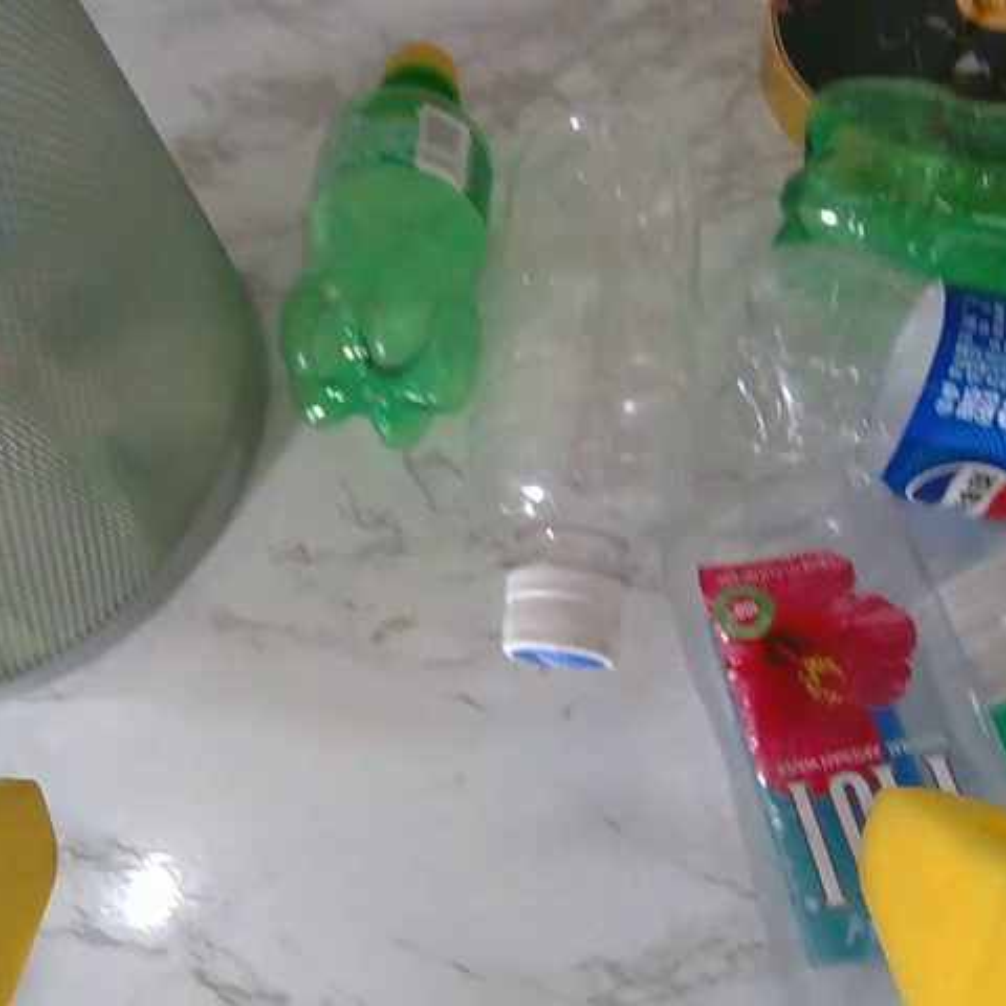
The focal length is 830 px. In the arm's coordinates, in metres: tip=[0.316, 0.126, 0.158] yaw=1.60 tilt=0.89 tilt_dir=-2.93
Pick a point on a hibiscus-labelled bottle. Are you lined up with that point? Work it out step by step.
Hibiscus-labelled bottle: pixel (818, 640)
Where the gripper would land if it went straight down: (581, 870)
Gap right in the image ≈ 0.059 m
Gap up in the image ≈ 0.044 m
Image right, in the arm's axes = (cos(yaw), sin(yaw)) = (cos(1.60), sin(1.60)) = (-0.029, 1.000)
Image up, in the arm's axes = (-sin(yaw), cos(yaw)) = (-1.000, -0.029)
Move = gap right × image right + gap up × image up = 0.059 × (-0.029, 1.000) + 0.044 × (-1.000, -0.029) = (-0.046, 0.058) m
Target = tip + move = (0.316, 0.126) + (-0.046, 0.058) = (0.270, 0.184) m
Length of the move = √((-0.046)² + 0.058²) = 0.074 m
Lined up (within 0.02 m)? 0.074 ≥ 0.02, so no
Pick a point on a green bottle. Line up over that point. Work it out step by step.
Green bottle: pixel (380, 325)
Where the gripper would land if it went straight down: (581, 870)
Gap right in the image ≈ -0.042 m
Gap up in the image ≈ 0.139 m
Image right, in the arm's axes = (cos(yaw), sin(yaw)) = (cos(1.60), sin(1.60)) = (-0.029, 1.000)
Image up, in the arm's axes = (-sin(yaw), cos(yaw)) = (-1.000, -0.029)
Move = gap right × image right + gap up × image up = -0.042 × (-0.029, 1.000) + 0.139 × (-1.000, -0.029) = (-0.138, -0.046) m
Target = tip + move = (0.316, 0.126) + (-0.138, -0.046) = (0.178, 0.080) m
Length of the move = √((-0.138)² + (-0.046)²) = 0.145 m
Already lined up (within 0.02 m)? 0.145 ≥ 0.02, so no
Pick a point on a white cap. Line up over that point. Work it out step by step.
White cap: pixel (562, 613)
Where the gripper would land if it went straight down: (581, 870)
Gap right in the image ≈ 0.003 m
Gap up in the image ≈ 0.057 m
Image right, in the arm's axes = (cos(yaw), sin(yaw)) = (cos(1.60), sin(1.60)) = (-0.029, 1.000)
Image up, in the arm's axes = (-sin(yaw), cos(yaw)) = (-1.000, -0.029)
Move = gap right × image right + gap up × image up = 0.003 × (-0.029, 1.000) + 0.057 × (-1.000, -0.029) = (-0.057, 0.001) m
Target = tip + move = (0.316, 0.126) + (-0.057, 0.001) = (0.259, 0.127) m
Length of the move = √((-0.057)² + 0.001²) = 0.057 m
Already lined up (within 0.02 m)? 0.057 ≥ 0.02, so no
